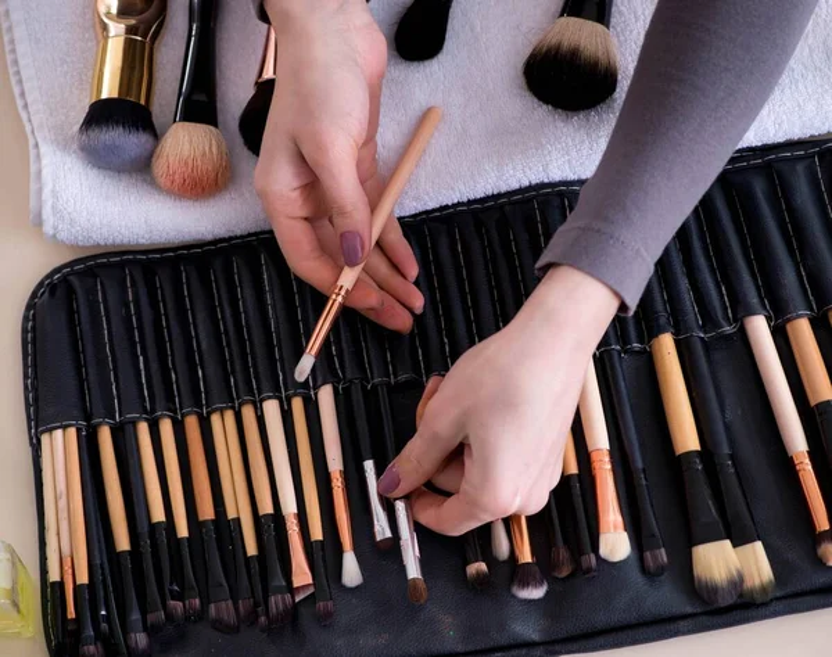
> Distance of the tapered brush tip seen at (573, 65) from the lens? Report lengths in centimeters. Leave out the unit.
80.2
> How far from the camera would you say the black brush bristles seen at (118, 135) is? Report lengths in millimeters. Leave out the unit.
801
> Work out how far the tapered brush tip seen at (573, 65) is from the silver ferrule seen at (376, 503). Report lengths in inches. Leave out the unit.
9.9
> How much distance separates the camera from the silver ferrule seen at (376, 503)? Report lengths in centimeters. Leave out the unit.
75.5
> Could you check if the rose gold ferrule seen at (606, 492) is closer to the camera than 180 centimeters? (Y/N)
Y
